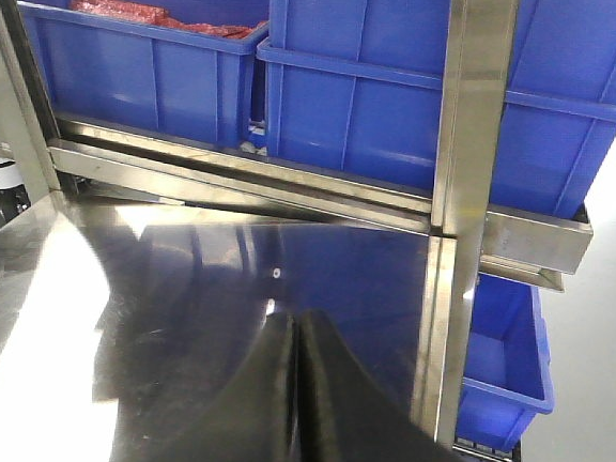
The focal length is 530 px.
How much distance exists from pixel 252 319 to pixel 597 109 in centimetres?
46.1

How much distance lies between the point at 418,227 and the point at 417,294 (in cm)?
13.6

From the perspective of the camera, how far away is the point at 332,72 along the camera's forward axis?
0.681 meters

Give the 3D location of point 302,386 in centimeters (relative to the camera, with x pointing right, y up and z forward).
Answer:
(-0.1, -3.0, 10.1)

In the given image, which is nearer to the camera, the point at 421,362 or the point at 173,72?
the point at 421,362

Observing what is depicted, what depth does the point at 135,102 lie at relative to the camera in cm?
80.5

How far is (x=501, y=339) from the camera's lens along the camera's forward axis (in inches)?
51.73

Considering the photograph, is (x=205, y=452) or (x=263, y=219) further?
(x=263, y=219)

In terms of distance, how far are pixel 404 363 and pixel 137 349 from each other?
260 mm

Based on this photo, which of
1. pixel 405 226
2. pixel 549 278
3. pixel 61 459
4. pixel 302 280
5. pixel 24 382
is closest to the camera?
pixel 61 459

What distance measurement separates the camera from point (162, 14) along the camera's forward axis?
100.2 centimetres

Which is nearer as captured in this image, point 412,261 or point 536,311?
point 412,261

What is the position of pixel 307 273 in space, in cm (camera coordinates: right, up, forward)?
(-0.1, -5.0, 61.9)

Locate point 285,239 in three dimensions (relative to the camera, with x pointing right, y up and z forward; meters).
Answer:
(-0.030, -0.011, 0.681)

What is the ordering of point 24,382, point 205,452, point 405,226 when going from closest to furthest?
point 205,452, point 24,382, point 405,226

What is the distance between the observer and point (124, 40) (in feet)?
2.452

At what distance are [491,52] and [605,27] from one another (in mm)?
157

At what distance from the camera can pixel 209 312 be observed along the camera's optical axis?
1.858 feet

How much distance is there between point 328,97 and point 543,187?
307mm

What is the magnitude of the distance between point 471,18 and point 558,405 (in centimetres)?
123.9

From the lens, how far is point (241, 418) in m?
0.075

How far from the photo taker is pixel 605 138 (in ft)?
2.131

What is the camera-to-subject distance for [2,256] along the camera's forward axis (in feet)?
2.193
